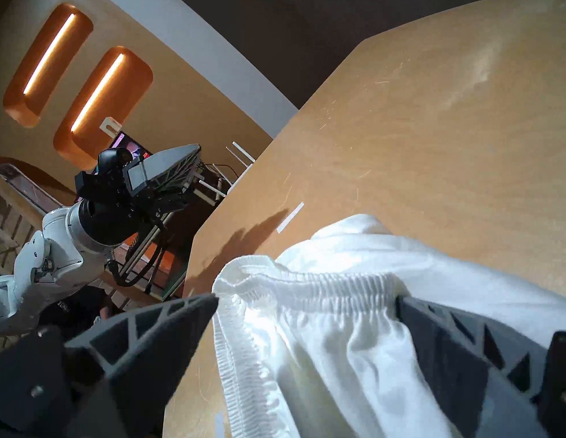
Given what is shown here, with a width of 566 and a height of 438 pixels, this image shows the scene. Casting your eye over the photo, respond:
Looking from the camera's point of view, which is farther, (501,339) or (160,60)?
(160,60)

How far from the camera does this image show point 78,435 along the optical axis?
4.8 cm

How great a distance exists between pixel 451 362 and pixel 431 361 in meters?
0.011

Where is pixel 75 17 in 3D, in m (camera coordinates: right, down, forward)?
(-1.425, -1.359, 1.569)

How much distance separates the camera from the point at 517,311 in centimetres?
8.9

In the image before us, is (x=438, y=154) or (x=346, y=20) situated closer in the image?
(x=438, y=154)

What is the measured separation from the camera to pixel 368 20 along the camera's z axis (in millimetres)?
1312

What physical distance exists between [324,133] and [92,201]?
31.3 centimetres

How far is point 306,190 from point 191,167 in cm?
13.3

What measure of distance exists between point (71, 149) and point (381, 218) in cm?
250.1

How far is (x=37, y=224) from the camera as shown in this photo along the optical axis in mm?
1805

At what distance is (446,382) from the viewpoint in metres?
0.072

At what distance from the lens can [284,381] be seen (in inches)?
4.77

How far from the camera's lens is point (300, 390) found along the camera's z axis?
116 millimetres

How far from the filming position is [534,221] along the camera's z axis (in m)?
0.111

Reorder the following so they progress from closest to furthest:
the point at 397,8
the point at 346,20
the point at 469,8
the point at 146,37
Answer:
the point at 469,8 < the point at 397,8 < the point at 346,20 < the point at 146,37

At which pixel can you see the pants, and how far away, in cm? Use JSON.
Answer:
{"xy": [338, 353], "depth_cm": 11.7}

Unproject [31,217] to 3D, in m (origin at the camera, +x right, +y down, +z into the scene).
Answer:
(-1.789, -0.011, 1.785)
